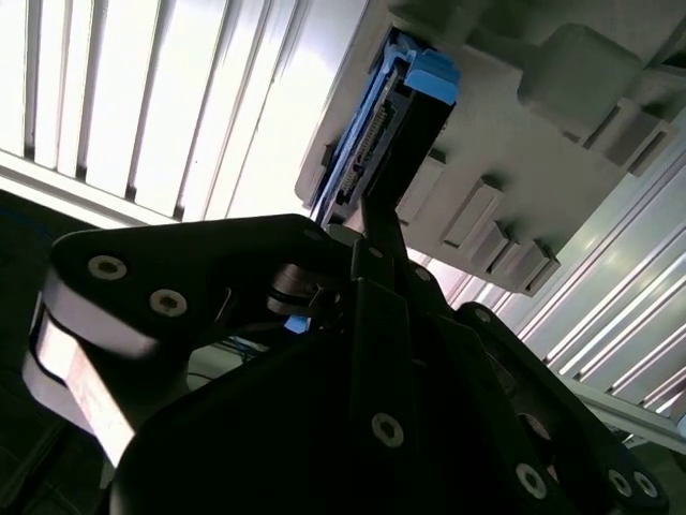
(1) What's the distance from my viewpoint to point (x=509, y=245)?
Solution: 306 millimetres.
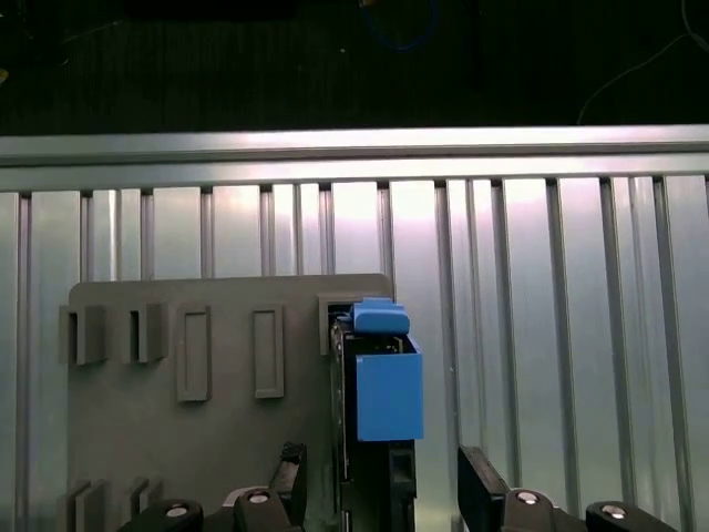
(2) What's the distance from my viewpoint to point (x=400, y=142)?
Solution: 299 millimetres.
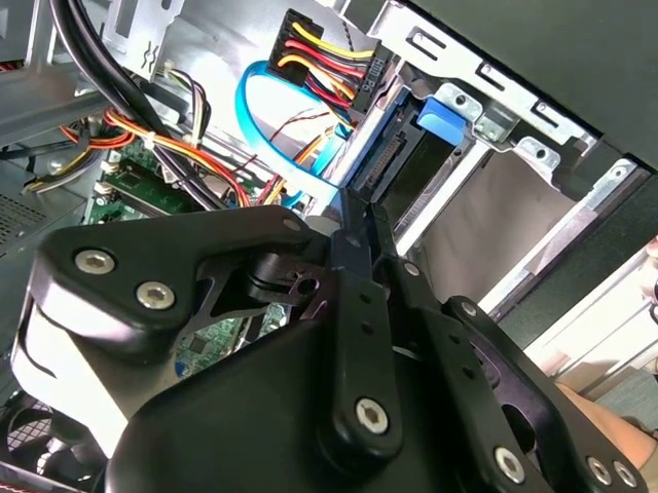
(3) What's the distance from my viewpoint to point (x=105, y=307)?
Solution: 66 millimetres.
